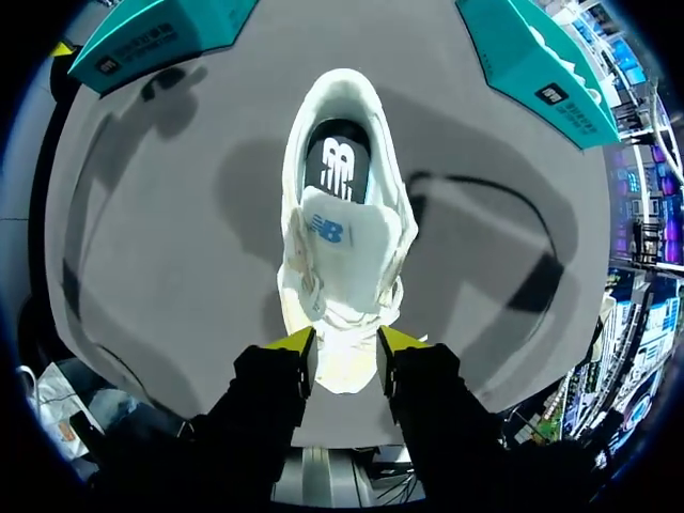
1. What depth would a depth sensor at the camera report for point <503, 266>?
27cm
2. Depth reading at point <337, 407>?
25cm
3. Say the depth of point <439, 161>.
25cm
